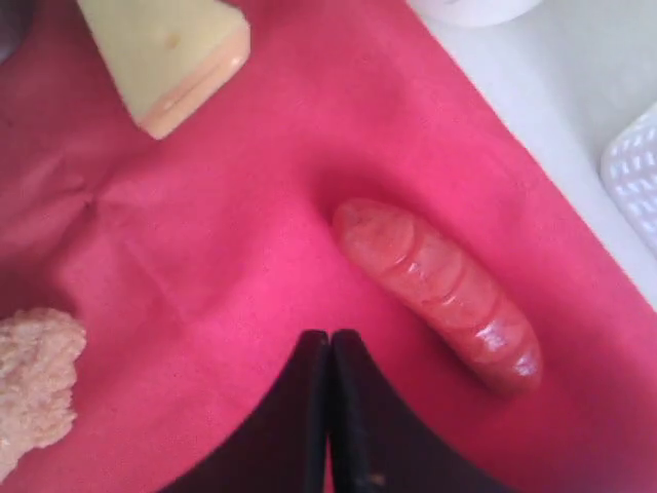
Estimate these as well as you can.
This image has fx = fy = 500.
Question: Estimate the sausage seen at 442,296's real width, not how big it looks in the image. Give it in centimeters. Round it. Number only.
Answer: 3

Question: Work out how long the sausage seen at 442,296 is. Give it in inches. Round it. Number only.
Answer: 4

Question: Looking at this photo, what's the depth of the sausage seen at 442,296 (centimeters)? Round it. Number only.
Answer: 17

